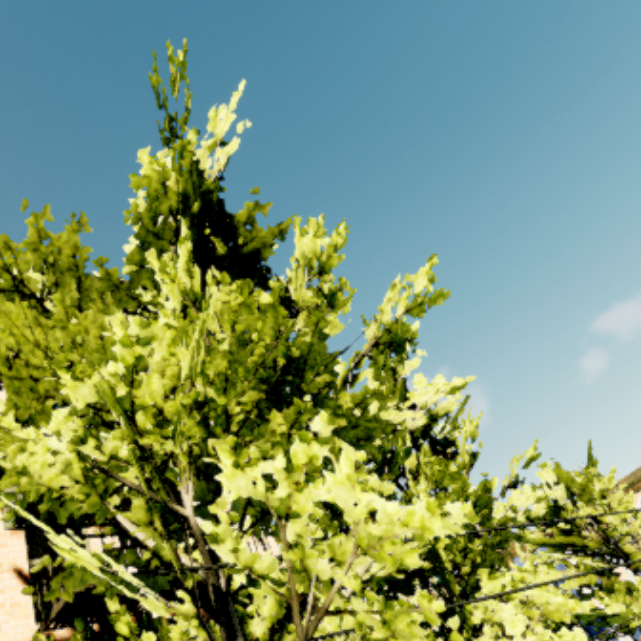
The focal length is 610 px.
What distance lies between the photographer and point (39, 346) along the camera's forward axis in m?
5.76

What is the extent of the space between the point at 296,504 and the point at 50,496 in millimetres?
1855

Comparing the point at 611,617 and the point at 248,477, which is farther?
the point at 611,617

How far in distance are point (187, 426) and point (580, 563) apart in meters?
20.2

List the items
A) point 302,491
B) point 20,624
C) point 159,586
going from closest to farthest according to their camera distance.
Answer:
point 302,491, point 159,586, point 20,624

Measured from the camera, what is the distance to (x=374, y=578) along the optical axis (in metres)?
5.66

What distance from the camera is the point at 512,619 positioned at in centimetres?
712

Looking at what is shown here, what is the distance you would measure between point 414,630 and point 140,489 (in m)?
2.04

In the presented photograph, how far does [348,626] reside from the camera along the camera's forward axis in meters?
4.41

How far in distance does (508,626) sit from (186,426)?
4.75m

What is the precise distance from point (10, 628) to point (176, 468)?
5469mm

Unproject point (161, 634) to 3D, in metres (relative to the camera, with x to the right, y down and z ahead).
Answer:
(-1.53, 2.96, 5.74)

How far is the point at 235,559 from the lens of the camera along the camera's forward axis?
4.00m

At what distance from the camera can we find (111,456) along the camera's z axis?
430 cm

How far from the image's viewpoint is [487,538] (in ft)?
37.9

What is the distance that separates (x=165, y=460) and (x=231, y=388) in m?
0.78

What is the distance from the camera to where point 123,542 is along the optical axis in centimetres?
871

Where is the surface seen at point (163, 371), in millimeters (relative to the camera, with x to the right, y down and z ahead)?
(-1256, 397, 4683)

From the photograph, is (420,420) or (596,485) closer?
(420,420)

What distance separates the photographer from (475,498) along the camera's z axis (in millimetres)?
12346

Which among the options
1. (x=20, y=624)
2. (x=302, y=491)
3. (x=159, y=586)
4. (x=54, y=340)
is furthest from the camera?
(x=20, y=624)

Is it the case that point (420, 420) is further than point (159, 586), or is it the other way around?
point (420, 420)

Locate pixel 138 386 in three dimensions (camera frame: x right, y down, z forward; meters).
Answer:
(-1.24, 0.44, 3.98)
